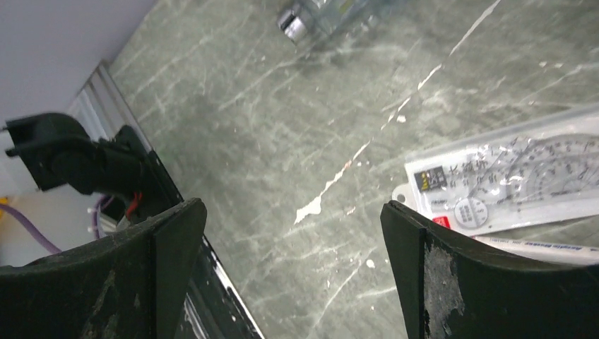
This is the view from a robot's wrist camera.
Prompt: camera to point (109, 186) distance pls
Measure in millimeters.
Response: 399 millimeters or so.

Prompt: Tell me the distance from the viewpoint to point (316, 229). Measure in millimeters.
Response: Maybe 315 millimeters.

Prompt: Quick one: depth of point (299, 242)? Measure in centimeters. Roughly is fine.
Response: It's about 32 centimeters away.

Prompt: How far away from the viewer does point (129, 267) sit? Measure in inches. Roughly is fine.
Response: Its depth is about 3 inches.

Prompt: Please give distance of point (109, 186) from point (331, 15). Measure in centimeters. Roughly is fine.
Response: approx 36 centimeters

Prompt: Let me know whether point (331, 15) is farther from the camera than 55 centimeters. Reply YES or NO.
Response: NO.

